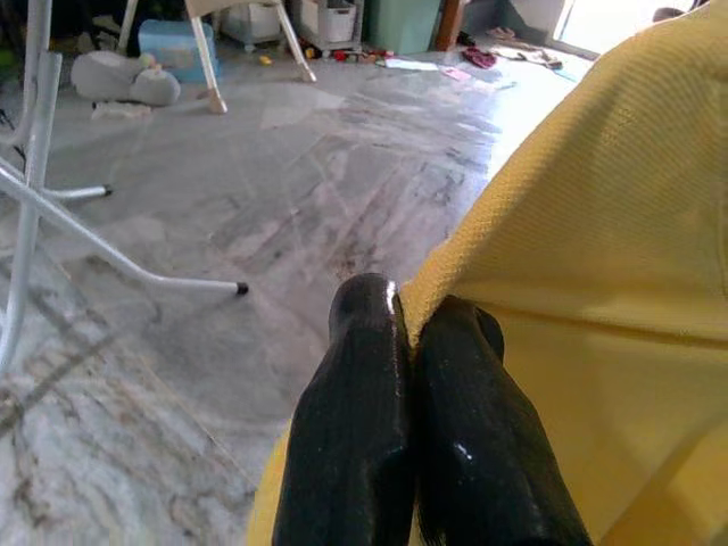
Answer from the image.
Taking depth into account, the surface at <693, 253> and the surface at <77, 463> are 980 mm apart.
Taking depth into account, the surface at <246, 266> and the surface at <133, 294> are 276 mm apart.
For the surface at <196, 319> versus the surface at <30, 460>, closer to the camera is the surface at <30, 460>.
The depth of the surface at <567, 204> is 81 mm.
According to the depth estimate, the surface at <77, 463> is 807 mm from the camera.
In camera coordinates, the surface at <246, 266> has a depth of 1209 mm.
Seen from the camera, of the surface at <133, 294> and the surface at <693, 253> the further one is the surface at <133, 294>.
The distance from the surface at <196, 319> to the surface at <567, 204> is 1079 mm.
